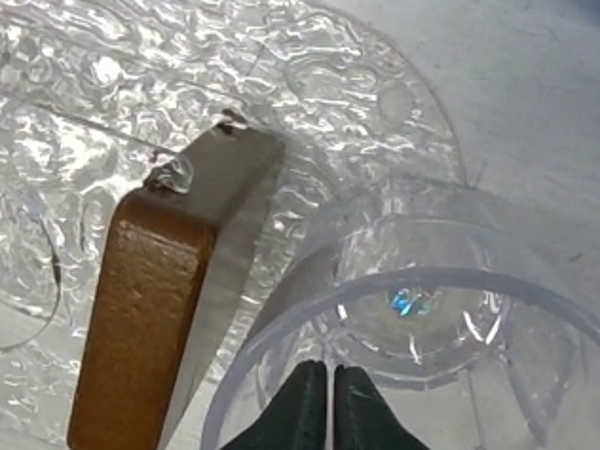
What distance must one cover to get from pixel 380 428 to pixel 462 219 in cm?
10.5

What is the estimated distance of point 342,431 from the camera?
0.342ft

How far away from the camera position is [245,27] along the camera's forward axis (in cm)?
20.0

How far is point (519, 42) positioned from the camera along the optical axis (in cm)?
19.2

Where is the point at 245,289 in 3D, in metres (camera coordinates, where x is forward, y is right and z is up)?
(0.220, -0.016, -0.019)

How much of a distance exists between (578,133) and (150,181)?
0.379ft

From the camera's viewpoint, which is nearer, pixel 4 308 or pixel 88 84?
pixel 88 84

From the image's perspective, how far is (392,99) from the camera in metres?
0.20

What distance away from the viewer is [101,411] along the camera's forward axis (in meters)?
0.14

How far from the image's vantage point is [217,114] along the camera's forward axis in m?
0.21

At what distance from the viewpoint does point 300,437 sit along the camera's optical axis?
3.99 inches

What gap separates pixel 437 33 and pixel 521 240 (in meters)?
0.06

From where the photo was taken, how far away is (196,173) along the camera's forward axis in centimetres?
15.3

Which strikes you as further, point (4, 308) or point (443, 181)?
point (4, 308)

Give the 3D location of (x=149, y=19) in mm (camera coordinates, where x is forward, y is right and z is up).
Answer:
(203, -39, 53)

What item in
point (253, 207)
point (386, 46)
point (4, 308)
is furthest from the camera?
point (4, 308)

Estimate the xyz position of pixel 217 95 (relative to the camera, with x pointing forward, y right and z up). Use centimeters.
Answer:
(20.6, -2.2, 3.4)

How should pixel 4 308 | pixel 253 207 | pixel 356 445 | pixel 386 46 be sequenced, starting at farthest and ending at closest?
pixel 4 308, pixel 386 46, pixel 253 207, pixel 356 445

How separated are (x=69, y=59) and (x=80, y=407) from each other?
10.4 cm

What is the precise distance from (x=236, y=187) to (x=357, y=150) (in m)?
0.06

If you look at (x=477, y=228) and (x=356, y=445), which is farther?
(x=477, y=228)

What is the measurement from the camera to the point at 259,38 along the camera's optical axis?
201 millimetres

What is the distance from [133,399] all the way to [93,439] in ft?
0.04
